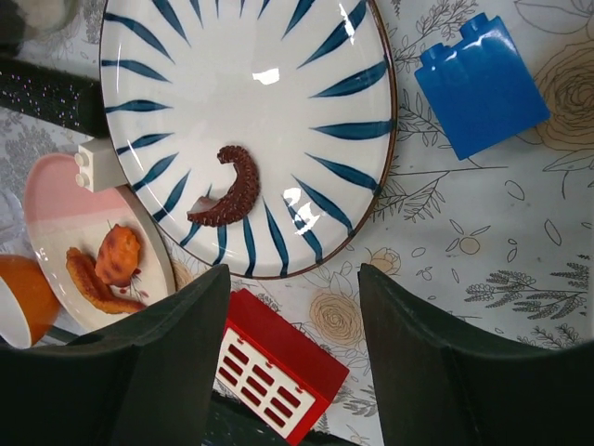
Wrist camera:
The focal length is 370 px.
Is the distance from the camera to the surface at (211, 172) greater than the distance to the surface at (59, 325)?
a. Yes
b. No
b
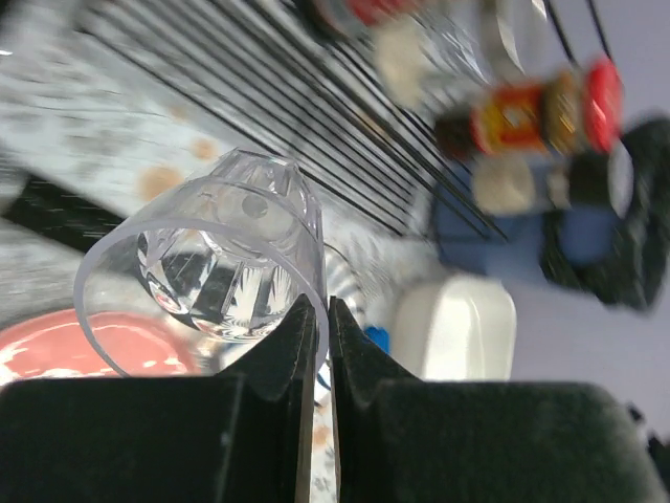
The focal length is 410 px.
Is the distance from the camera to the surface at (446, 39) greater than the distance to the surface at (416, 208)?
a. Yes
b. No
b
